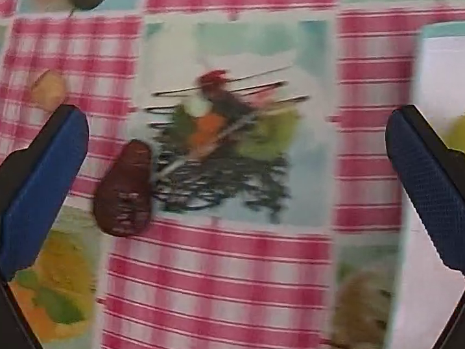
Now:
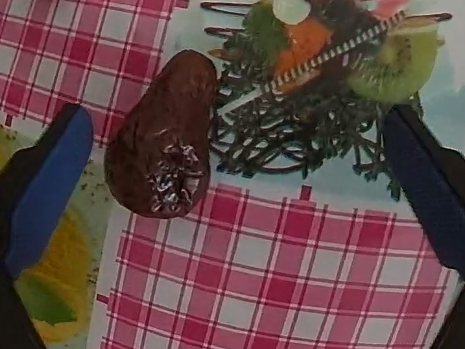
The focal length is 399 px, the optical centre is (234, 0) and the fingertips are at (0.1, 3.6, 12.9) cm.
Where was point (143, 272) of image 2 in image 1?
[123, 279]
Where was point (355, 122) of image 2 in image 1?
[242, 175]
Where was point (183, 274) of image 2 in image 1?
[147, 278]
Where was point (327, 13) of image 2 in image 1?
[221, 107]
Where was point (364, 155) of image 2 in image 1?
[251, 195]
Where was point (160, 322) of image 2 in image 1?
[137, 314]
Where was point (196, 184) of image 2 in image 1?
[142, 215]
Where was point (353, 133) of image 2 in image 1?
[241, 182]
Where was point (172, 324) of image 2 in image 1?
[144, 314]
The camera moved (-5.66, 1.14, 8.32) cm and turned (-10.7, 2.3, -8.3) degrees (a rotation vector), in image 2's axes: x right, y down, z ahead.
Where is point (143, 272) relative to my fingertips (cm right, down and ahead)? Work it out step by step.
In image 1: (123, 279)
Lens distortion: too large to triangulate
Depth by eye ~ 12.0 cm
Right of the camera ~ -3.4 cm
Down from the camera ~ 10.1 cm
From the fingertips = (right, down, depth) - fingertips = (-3.4, 10.1, 12.0) - (0.1, 3.6, 12.9) = (-3.5, 6.5, -0.9) cm
Would closing now pinch that exact spot? no
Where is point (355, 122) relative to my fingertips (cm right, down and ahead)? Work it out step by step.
In image 1: (242, 175)
Lens distortion: large, but it mostly cancels out here
Without the rotation = (242, 175) rotated by (10.7, -2.3, 8.3) degrees = (207, 91)
Shift in x = 207 - 355 = -148 px
Pixels from centre = 207 - 234 = -27 px
Depth = (focal length * move right - pixels from centre * move ahead) / shift = (399 * (-5.66) - (-27) * 8.32) / (-148) = (-2258.34 - (-224.64)) / (-148) = -2033.7 / (-148) = 13.7 cm
Right of the camera ~ 4.5 cm
Down from the camera ~ 4.5 cm
From the fingertips = (right, down, depth) - fingertips = (4.5, 4.5, 13.7) - (0.1, 3.6, 12.9) = (4.4, 0.9, 0.8) cm
Would closing now pinch that exact spot? maybe
